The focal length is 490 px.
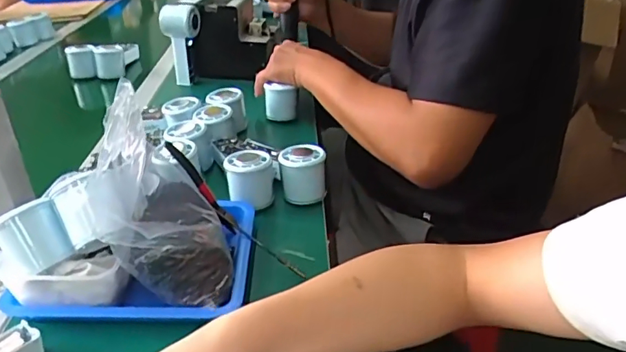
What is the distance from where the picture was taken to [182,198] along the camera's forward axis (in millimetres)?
477

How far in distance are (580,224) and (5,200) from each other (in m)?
0.49

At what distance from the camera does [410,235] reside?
0.78 metres

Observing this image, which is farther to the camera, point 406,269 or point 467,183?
point 467,183

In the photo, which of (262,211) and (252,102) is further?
(252,102)

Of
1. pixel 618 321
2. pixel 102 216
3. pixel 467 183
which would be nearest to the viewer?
pixel 618 321

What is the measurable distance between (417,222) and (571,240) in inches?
16.09

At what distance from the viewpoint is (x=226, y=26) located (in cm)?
89.9

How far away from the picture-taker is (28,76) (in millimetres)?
1152

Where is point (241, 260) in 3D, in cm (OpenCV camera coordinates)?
(-7.2, 8.4, 48.9)

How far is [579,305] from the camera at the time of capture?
332mm

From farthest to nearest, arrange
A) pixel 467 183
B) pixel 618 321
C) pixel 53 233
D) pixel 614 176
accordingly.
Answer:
pixel 614 176, pixel 467 183, pixel 53 233, pixel 618 321

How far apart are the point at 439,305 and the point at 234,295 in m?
0.18

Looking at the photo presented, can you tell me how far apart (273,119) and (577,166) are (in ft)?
3.46

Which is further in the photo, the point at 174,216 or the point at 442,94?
the point at 442,94

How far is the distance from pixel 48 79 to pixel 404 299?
1180mm

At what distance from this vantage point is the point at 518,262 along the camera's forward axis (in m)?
0.40

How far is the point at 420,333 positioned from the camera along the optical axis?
41.6 cm

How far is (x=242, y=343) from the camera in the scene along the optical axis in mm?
315

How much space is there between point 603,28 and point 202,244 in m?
1.52

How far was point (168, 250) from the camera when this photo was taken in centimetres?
40.2

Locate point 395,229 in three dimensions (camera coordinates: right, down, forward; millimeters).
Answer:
(131, 84, 794)

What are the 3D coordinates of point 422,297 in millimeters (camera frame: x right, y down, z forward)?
(87, 97, 401)
